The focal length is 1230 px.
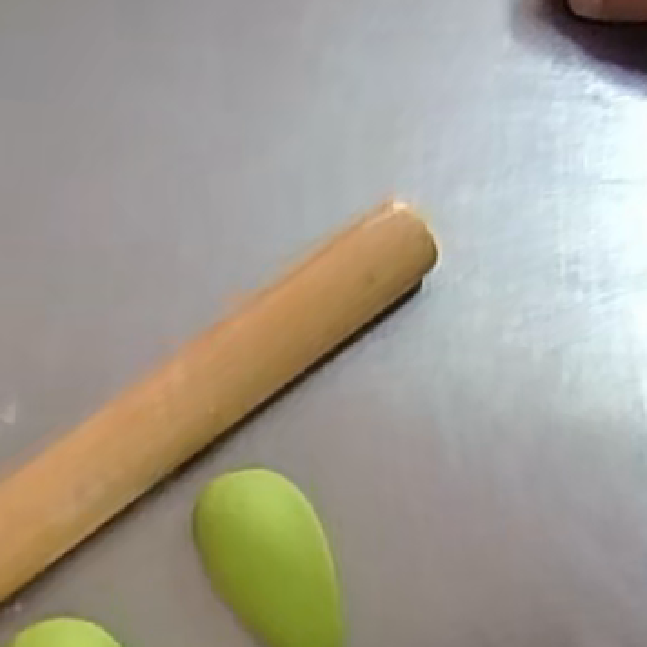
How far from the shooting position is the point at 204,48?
504 mm

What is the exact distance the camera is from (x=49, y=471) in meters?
0.416

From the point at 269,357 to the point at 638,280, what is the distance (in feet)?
0.484

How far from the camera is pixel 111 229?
1.544 feet

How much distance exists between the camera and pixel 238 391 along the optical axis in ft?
1.404

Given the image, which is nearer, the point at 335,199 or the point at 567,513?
the point at 567,513

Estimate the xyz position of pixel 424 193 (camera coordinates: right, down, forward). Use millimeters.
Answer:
(39, -50, 477)

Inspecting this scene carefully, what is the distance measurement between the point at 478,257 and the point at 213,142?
0.370ft

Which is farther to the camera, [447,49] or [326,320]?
[447,49]

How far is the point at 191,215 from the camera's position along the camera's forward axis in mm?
476

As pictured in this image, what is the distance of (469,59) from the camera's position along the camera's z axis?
506 mm

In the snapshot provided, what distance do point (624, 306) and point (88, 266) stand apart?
0.202 m

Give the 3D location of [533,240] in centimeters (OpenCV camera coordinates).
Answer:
(8.1, -3.2, 46.9)

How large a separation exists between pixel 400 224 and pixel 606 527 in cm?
13.0

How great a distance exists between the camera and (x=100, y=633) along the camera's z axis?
0.407 meters

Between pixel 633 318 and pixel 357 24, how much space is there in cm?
17.0

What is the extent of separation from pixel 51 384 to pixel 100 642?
0.322 feet

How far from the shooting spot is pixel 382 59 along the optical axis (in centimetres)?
50.8

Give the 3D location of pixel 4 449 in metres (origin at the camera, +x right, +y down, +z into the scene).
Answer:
(-0.113, 0.045, 0.450)

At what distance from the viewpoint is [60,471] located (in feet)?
1.365
